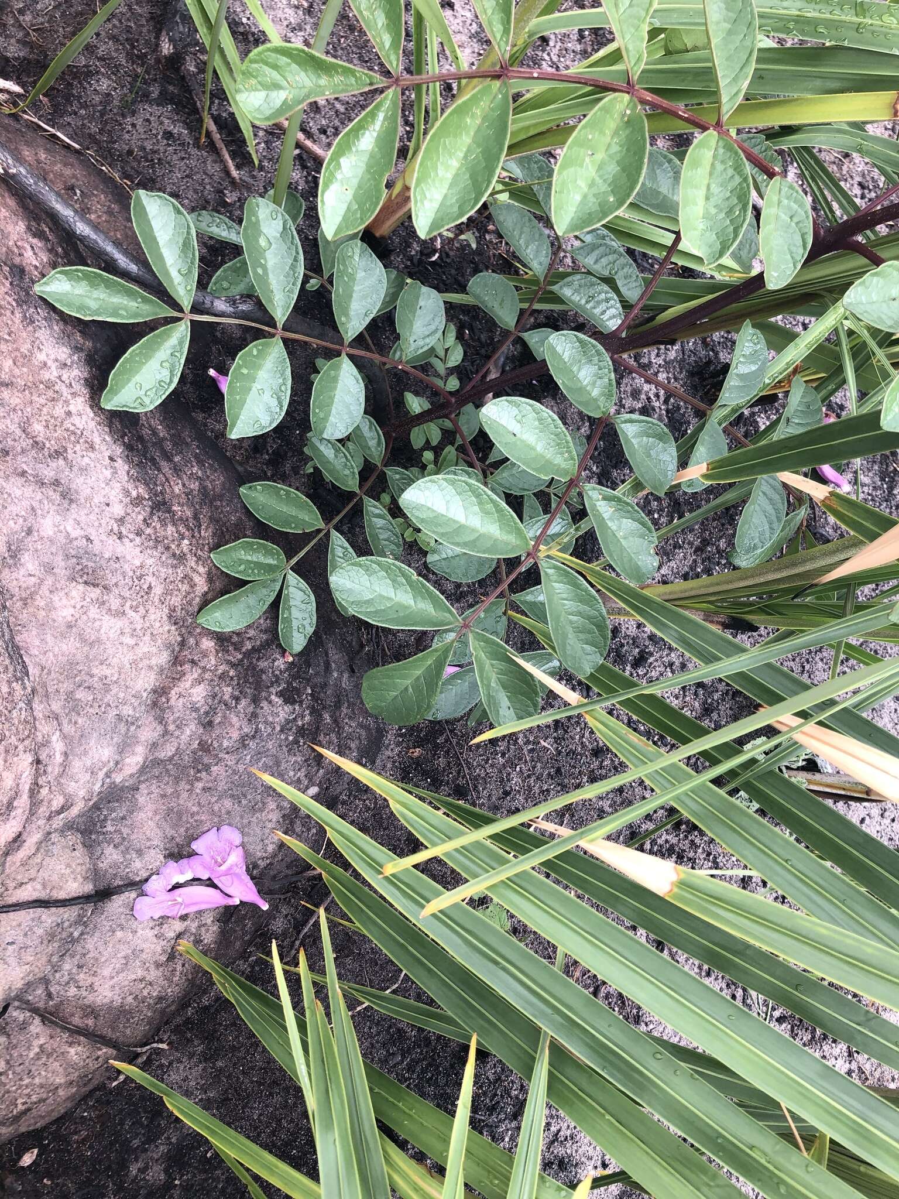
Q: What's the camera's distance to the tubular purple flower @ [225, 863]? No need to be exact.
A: 48 cm
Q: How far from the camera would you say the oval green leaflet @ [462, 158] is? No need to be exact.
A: 29 cm
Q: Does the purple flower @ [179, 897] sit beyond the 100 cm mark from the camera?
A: no
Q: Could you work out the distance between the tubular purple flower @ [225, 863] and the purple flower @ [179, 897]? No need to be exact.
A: 3 cm
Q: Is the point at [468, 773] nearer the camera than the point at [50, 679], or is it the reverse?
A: the point at [50, 679]
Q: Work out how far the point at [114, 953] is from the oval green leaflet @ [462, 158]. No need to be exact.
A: 41 cm
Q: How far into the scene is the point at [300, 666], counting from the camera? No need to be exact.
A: 50 cm
